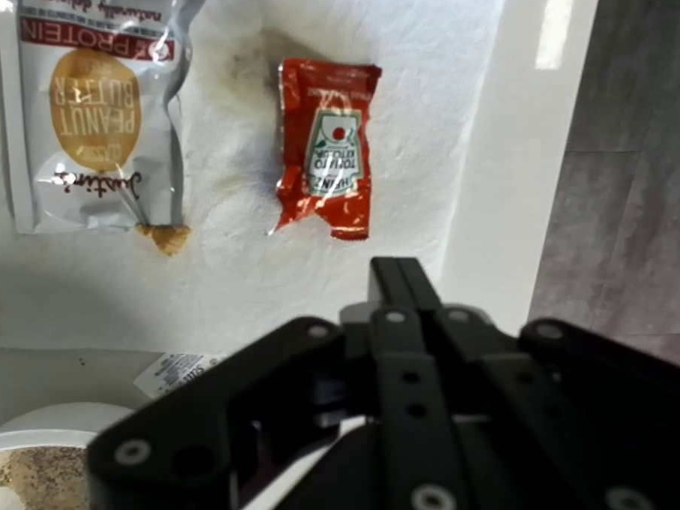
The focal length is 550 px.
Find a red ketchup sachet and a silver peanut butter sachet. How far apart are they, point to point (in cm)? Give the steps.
Red ketchup sachet: pixel (326, 147), depth ≈ 20.1 cm
Silver peanut butter sachet: pixel (93, 113), depth ≈ 19.8 cm
Gap across the image ≈ 8.5 cm
Depth gap = 20.1 - 19.8 = 0.3 cm
Total distance = √(gap across the image² + depth gap²) = √(8.5² + 0.3²) = 8.5 cm
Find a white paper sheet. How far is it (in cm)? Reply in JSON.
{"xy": [244, 293], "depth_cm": 23.7}
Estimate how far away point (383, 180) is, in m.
0.22
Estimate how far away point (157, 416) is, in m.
0.10
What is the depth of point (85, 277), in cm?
22.9
